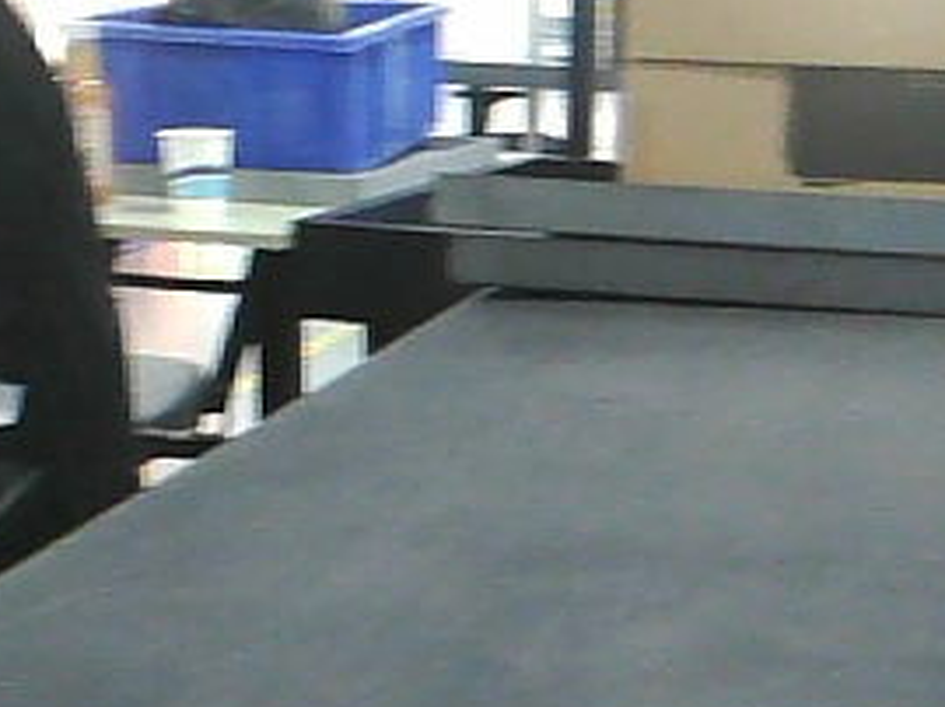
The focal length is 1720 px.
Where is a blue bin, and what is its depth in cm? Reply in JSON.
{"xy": [309, 103], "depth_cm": 188.9}
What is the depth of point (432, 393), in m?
0.973
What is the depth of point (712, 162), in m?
1.204
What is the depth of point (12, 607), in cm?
64.4
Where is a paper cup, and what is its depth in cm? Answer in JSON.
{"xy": [194, 155], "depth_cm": 177.0}
